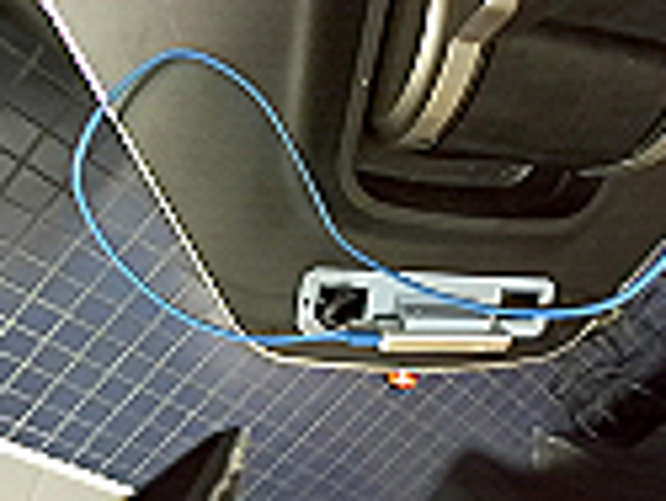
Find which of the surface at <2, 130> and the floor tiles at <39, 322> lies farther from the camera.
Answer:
The floor tiles at <39, 322>.
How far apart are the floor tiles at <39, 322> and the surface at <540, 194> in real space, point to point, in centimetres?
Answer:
Roughly 65.1 centimetres.
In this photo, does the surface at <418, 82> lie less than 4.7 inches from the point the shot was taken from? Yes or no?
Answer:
No.
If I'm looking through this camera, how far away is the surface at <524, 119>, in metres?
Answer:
Roughly 0.269 metres.
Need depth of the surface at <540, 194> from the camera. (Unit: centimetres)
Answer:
Roughly 40.2 centimetres.
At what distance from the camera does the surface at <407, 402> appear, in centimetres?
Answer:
Roughly 90.5 centimetres.
